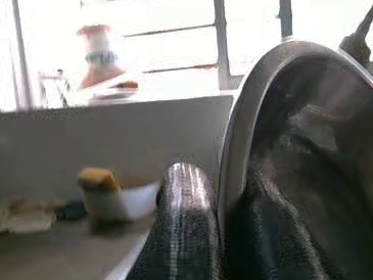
In this image, the steel plate at pixel (364, 205) is behind pixel (145, 251) by roughly 12.5 centimeters.
The vector from the steel plate at pixel (364, 205) to pixel (86, 96) has a length of 86.6 centimeters.
Of the two, pixel (263, 232) and pixel (81, 53), the one nearest the camera is pixel (263, 232).
Pixel (288, 131) is at a depth of 17.0 centimeters.
The picture puts pixel (86, 96) at a depth of 98.8 centimeters.
Pixel (340, 121) has a depth from the camera of 18.3 centimeters.
The camera is separated from pixel (115, 272) by 48.4 centimeters.
